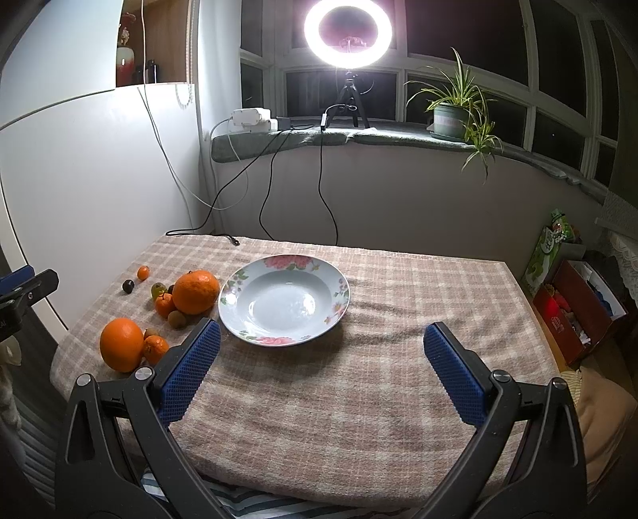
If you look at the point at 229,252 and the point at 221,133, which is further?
the point at 221,133

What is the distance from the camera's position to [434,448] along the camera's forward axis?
16.2 cm

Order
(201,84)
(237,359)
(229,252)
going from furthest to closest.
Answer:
(201,84) > (229,252) > (237,359)

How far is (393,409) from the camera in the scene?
20.8cm

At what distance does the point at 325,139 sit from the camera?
60.8cm

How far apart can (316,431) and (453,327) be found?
8.84 inches

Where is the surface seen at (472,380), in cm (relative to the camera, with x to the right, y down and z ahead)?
(5.1, 4.3, 6.3)

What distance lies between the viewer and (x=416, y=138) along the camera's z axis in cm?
57.0

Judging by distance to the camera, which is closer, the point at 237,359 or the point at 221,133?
the point at 237,359

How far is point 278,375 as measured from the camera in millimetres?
248

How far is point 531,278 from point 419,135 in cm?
65.7

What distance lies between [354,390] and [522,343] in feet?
0.848

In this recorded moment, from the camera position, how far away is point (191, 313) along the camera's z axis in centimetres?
30.7

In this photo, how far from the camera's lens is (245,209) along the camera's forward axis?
0.762m

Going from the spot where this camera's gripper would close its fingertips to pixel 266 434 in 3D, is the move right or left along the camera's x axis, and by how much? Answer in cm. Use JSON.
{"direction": "left", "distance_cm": 5.3}

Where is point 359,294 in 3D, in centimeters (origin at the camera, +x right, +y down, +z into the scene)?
(5.9, 6.3, 36.5)

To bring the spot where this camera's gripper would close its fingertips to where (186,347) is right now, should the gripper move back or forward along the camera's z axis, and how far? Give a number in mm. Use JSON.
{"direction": "back", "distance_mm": 49}

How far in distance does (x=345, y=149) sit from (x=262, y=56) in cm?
98.1

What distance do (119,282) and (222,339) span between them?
0.301 meters

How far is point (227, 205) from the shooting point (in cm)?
76.3

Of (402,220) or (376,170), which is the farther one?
(402,220)

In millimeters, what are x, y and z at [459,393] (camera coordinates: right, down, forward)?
(51, 51, 69)

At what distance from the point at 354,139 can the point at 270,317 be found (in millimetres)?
497

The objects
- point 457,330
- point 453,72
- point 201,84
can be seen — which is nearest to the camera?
point 457,330

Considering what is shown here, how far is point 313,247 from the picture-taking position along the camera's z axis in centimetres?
47.8

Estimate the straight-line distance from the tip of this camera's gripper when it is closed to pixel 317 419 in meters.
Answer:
0.149

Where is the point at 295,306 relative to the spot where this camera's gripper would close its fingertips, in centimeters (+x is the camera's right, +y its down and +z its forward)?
(-3.6, 3.9, 20.8)
